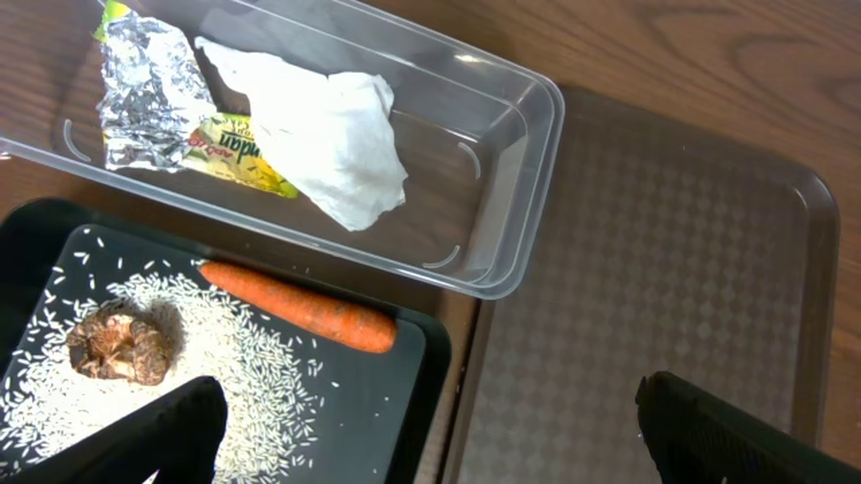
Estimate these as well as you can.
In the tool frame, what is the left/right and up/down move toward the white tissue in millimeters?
72 millimeters left and 8 millimeters up.
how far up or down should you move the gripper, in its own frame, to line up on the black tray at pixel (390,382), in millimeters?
The gripper's vertical error to the black tray at pixel (390,382), expressed in its own frame, is 153 millimeters down.
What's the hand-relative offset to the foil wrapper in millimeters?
Should be 180 millimeters left, 28 millimeters up and 221 millimeters forward.
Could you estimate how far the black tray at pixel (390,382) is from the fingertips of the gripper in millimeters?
approx 225 millimeters
